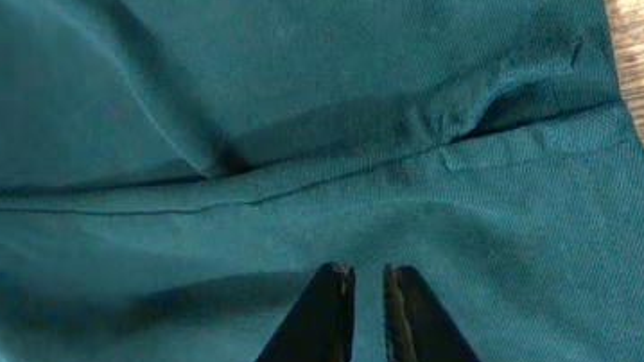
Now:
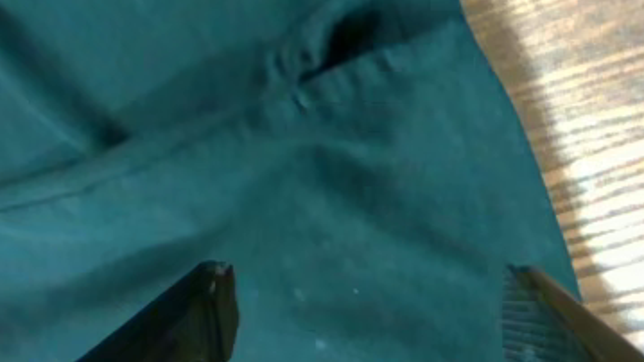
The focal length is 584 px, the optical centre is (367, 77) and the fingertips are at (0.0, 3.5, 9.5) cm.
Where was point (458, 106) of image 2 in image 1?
[607, 189]
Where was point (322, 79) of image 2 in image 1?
[473, 144]
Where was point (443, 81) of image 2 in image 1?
[596, 163]
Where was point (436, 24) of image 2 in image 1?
[599, 106]
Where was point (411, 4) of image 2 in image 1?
[573, 82]
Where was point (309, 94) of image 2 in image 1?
[458, 156]
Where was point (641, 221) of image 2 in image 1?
out of view
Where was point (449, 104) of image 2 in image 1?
[597, 186]
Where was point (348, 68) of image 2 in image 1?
[503, 138]
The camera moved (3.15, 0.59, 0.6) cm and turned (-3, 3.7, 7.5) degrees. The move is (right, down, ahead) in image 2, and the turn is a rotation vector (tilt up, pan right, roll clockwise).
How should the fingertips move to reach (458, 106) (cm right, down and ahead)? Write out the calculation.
Same point in image 1: (607, 189)
Lens distortion: small
With the camera's turn undone = (607, 189) rotated by (3, -3.7, -7.5) degrees = (573, 127)
Parallax in x = 573 - 458 = 115 px
Pixels from centre = 573 - 367 = 206 px
Depth = (focal length * move right - pixels from centre * move ahead) / parallax = (584 * 3.15 - 206 * 0.6) / 115 = (1839.6 - 123.6) / 115 = 1716 / 115 = 14.9 cm
Right of the camera = (x - centre x) * depth / focal length = (458 - 367) * 14.9 / 584 = 2.3 cm
Down from the camera = (y - centre y) * depth / focal length = (106 - 77) * 14.9 / 584 = 0.7 cm
Offset = (right, down, depth) - fingertips = (2.3, 0.7, 14.9) - (0.0, 3.5, 9.5) = (2.3, -2.8, 5.4) cm
Between the fingers? no
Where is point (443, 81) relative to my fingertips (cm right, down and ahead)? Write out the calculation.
Same point in image 1: (596, 163)
Lens distortion: small
With the camera's turn undone = (596, 163) rotated by (3, -3.7, -7.5) degrees = (560, 103)
Parallax in x = 560 - 443 = 117 px
Pixels from centre = 560 - 367 = 193 px
Depth = (focal length * move right - pixels from centre * move ahead) / parallax = (584 * 3.15 - 193 * 0.6) / 117 = (1839.6 - 115.8) / 117 = 1723.8 / 117 = 14.7 cm
Right of the camera = (x - centre x) * depth / focal length = (443 - 367) * 14.7 / 584 = 1.9 cm
Down from the camera = (y - centre y) * depth / focal length = (81 - 77) * 14.7 / 584 = 0.1 cm
Offset = (right, down, depth) - fingertips = (1.9, 0.1, 14.7) - (0.0, 3.5, 9.5) = (1.9, -3.4, 5.2) cm
Between the fingers? no
